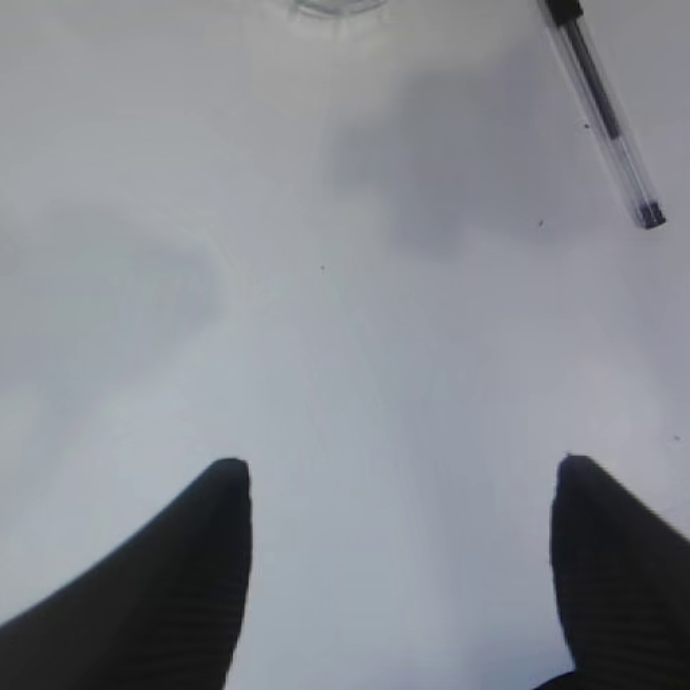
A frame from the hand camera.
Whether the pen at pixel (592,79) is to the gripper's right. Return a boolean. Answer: true
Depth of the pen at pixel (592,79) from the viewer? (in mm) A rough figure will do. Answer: 266 millimeters
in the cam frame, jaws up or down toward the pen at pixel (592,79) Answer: up
